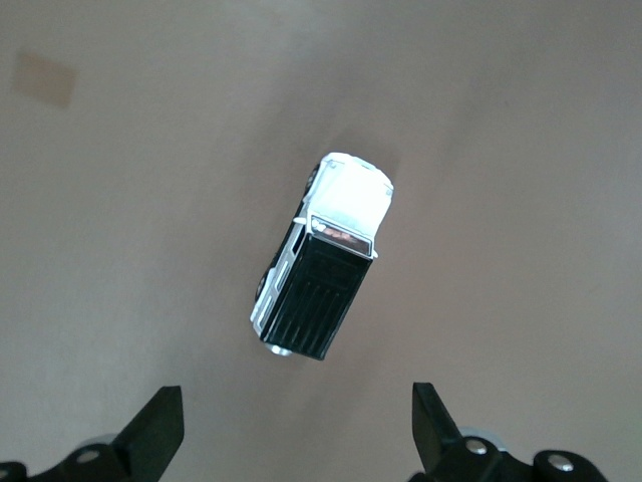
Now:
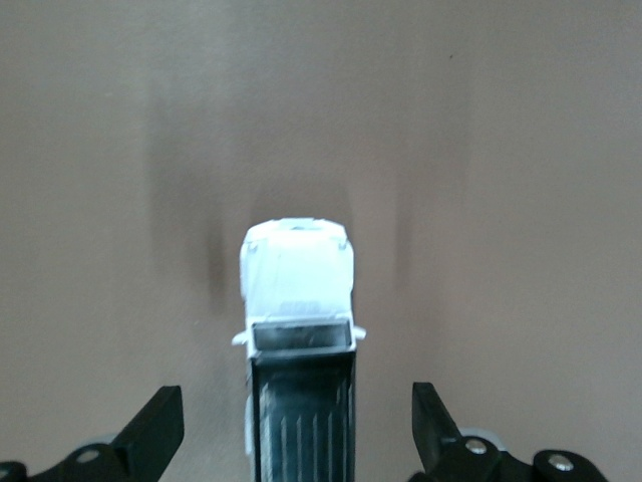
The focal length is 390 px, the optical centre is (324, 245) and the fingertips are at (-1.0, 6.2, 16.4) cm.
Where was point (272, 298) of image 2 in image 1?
[330, 204]
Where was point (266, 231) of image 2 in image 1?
[344, 158]
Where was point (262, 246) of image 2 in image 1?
[339, 167]
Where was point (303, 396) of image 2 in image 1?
[327, 274]
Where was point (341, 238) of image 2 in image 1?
[390, 187]
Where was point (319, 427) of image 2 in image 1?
[326, 298]
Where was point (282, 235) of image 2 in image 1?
[355, 166]
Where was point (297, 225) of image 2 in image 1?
[365, 165]
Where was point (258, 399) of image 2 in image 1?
[301, 259]
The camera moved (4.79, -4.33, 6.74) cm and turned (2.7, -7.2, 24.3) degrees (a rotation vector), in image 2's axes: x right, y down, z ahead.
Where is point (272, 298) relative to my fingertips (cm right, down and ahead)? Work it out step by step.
In image 1: (330, 204)
Lens distortion: small
With the camera's turn undone = (330, 204) rotated by (-2.7, 7.2, -24.3) degrees = (364, 213)
Parallax in x = 364 - 272 = 92 px
Pixels from centre = 364 - 324 = 40 px
Depth = (focal length · move right - pixels from centre · move ahead) / parallax = (390 · 4.79 - 40 · 6.74) / 92 = (1868.1 - 269.6) / 92 = 1598.5 / 92 = 17.4 cm
Right of the camera = (x - centre x) · depth / focal length = (272 - 324) · 17.4 / 390 = -2.3 cm
Down from the camera = (y - centre y) · depth / focal length = (298 - 245) · 17.4 / 390 = 2.4 cm
Offset = (right, down, depth) - fingertips = (-2.3, 2.4, 17.4) - (-1.0, 6.2, 16.4) = (-1.3, -3.8, 1.0) cm
If I closed now, would that point be between the fingertips? no
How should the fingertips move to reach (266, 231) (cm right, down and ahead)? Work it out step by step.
In image 1: (344, 158)
Lens distortion: small
With the camera's turn undone = (344, 158) rotated by (-2.7, 7.2, -24.3) degrees = (358, 165)
Parallax in x = 358 - 266 = 92 px
Pixels from centre = 358 - 324 = 34 px
Depth = (focal length · move right - pixels from centre · move ahead) / parallax = (390 · 4.79 - 34 · 6.74) / 92 = (1868.1 - 229.16) / 92 = 1638.94 / 92 = 17.8 cm
Right of the camera = (x - centre x) · depth / focal length = (266 - 324) · 17.8 / 390 = -2.6 cm
Down from the camera = (y - centre y) · depth / focal length = (231 - 245) · 17.8 / 390 = -0.6 cm
Offset = (right, down, depth) - fingertips = (-2.6, -0.6, 17.8) - (-1.0, 6.2, 16.4) = (-1.6, -6.8, 1.4) cm
If I closed now, would that point be between the fingertips? no
